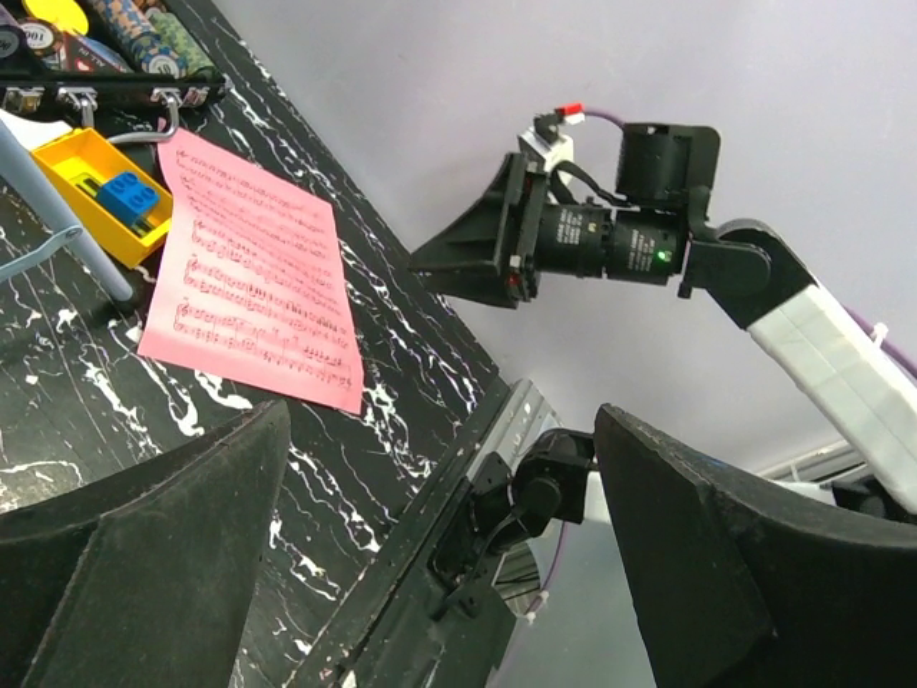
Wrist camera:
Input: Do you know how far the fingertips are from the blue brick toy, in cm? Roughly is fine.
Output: 39 cm
